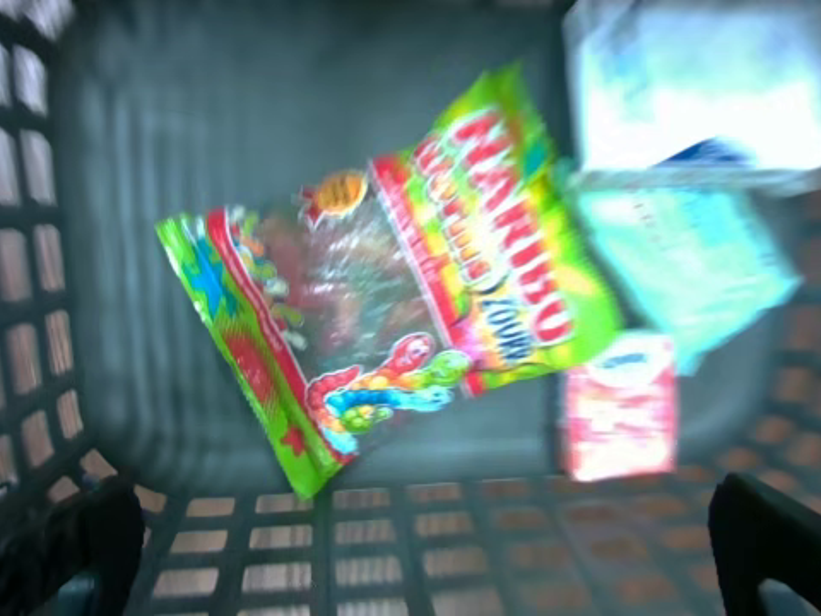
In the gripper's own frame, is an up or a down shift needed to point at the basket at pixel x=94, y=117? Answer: Up.
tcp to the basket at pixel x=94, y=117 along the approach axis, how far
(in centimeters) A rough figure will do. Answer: 17 centimeters.
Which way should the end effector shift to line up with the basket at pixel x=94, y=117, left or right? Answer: Left.
